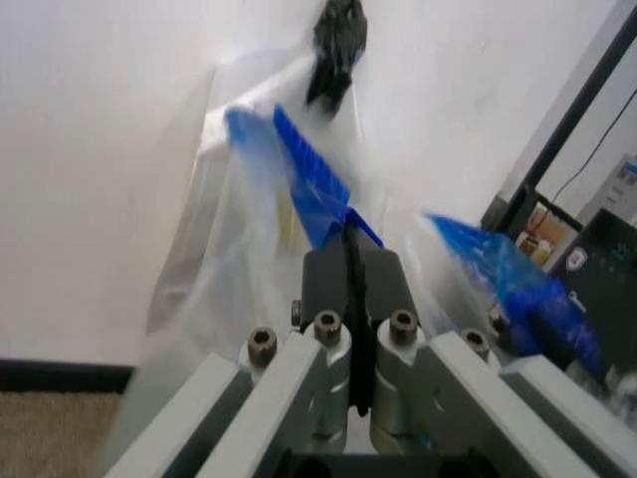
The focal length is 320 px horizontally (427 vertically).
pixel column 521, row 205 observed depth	119.0 centimeters.
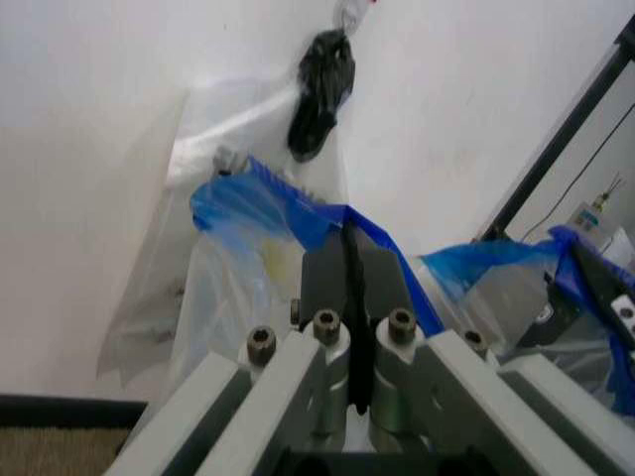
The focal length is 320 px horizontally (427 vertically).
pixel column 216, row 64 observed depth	38.3 centimeters.
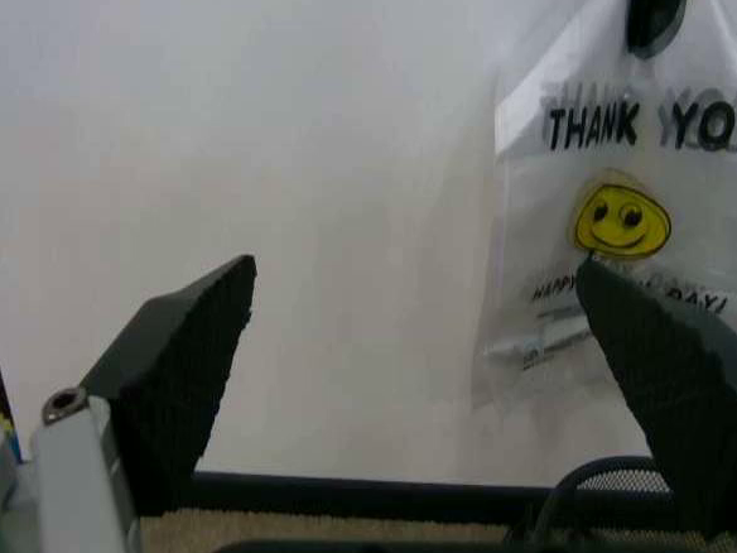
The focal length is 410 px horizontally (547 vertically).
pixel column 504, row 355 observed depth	45.8 centimeters.
